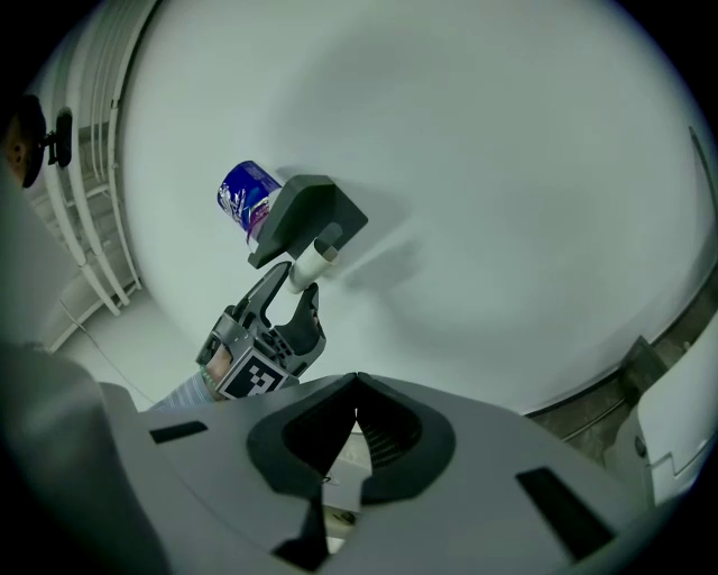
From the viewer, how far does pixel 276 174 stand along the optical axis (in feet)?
0.823

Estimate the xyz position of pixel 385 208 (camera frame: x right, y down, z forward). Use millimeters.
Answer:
(40, -121, 240)

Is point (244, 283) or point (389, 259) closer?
point (389, 259)

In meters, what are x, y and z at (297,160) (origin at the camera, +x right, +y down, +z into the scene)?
(-0.100, -0.210, 0.229)

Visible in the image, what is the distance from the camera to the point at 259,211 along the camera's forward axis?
196 mm

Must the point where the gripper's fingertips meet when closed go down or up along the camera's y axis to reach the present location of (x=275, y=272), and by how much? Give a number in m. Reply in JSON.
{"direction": "up", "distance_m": 0.075}

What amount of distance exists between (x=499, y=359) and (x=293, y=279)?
484 mm

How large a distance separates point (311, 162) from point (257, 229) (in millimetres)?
136

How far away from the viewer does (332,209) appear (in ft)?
0.857

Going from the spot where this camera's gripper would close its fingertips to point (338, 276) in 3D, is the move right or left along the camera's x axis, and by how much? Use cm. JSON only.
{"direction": "left", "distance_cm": 3.4}

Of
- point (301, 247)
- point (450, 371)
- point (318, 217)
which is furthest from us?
point (450, 371)

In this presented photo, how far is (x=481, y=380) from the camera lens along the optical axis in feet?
1.244

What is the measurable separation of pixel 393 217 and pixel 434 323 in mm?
223

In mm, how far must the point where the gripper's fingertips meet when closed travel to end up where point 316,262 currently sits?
145

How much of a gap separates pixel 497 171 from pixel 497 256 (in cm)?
12.7

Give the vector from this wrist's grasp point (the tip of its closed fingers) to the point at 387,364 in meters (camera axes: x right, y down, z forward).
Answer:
(0.086, 0.156, 0.337)

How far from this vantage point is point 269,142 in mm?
220

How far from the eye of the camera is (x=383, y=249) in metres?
0.277

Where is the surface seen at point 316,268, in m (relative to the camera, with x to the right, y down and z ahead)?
(-0.056, -0.026, 0.221)

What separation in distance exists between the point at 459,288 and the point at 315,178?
28.4cm

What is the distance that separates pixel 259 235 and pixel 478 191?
31.2 centimetres

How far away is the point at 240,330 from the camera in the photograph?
0.579ft

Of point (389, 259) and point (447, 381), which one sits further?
point (447, 381)

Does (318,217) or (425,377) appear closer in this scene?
(318,217)

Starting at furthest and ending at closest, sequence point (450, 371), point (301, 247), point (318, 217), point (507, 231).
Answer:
point (450, 371) → point (301, 247) → point (318, 217) → point (507, 231)

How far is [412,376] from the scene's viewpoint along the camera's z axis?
1.465 ft

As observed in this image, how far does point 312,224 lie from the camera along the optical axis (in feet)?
0.933
